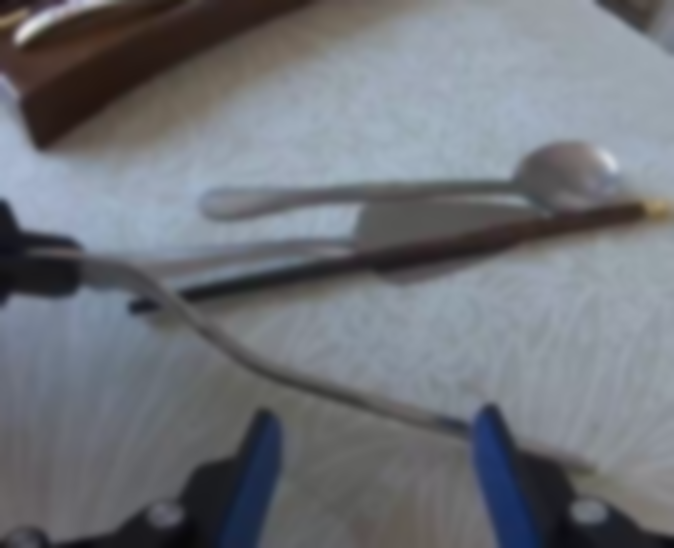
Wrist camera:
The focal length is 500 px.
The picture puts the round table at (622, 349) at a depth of 17 cm.
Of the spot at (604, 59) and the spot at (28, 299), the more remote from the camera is the spot at (604, 59).
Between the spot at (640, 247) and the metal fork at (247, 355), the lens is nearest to the metal fork at (247, 355).
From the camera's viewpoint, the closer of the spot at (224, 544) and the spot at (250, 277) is the spot at (224, 544).
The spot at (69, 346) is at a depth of 15 cm.
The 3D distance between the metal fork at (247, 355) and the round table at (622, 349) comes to 14 cm.
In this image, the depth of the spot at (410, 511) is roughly 13 cm.
